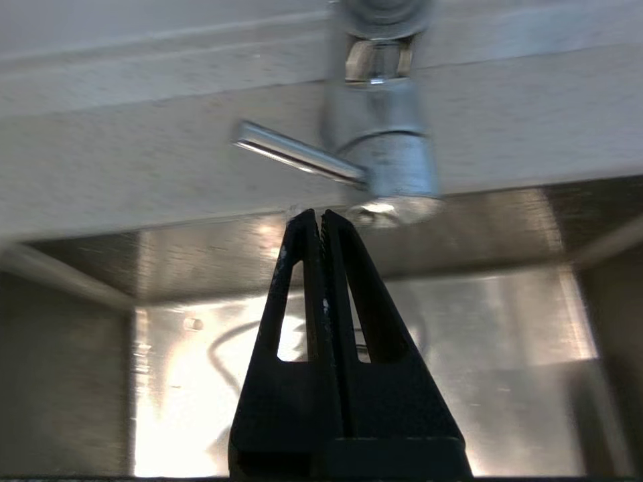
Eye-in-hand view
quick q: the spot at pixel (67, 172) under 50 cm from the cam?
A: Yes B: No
A
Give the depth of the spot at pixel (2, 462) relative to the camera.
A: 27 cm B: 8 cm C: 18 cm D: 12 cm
A
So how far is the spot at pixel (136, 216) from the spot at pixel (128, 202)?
1 cm.
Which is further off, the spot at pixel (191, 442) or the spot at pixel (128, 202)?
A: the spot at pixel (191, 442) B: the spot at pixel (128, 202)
A
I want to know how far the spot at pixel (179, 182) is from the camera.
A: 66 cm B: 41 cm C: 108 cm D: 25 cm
D
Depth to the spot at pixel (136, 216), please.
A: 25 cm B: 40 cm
A
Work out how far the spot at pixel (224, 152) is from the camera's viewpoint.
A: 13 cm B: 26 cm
B
